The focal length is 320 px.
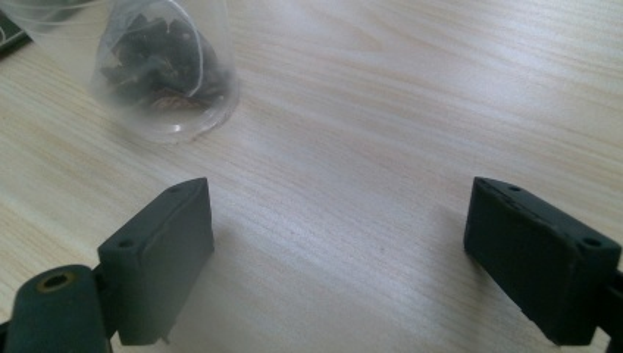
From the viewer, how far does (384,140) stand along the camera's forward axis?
0.417 feet

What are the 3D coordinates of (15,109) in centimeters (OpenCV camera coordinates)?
(-12.4, -2.8, 13.3)

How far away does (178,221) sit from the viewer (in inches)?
2.81

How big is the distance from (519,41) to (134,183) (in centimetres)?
18.1

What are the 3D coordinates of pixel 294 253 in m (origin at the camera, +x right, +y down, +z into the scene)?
(-0.005, 0.026, 0.106)

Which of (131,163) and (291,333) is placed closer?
(291,333)

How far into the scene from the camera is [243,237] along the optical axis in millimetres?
109

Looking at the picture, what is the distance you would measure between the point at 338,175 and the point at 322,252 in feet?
0.097

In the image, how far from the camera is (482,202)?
0.278 ft

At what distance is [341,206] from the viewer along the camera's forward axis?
11.4 centimetres

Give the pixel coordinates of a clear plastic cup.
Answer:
(166, 66)

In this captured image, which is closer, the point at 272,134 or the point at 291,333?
the point at 291,333

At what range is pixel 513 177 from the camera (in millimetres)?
119

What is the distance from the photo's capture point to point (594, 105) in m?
0.135

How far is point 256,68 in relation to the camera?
0.477ft

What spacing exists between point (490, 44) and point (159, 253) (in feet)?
0.537

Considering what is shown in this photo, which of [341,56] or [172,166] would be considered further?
[341,56]

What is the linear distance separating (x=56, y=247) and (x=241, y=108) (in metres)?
0.082
